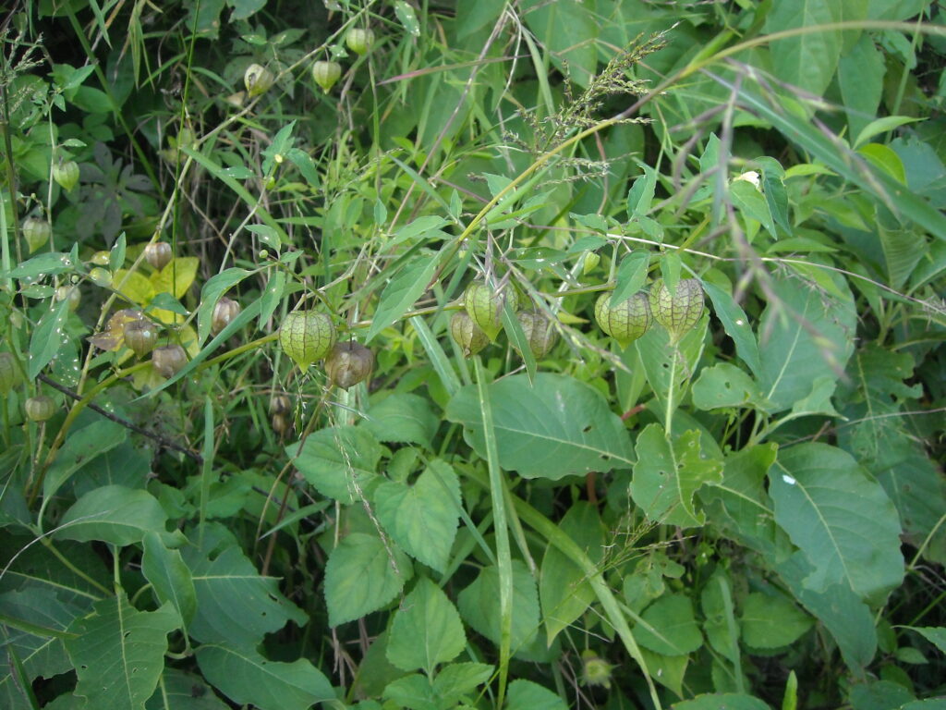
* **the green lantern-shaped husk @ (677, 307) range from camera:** 48.5 centimeters.
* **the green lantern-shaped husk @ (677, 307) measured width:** 2.6 centimeters.
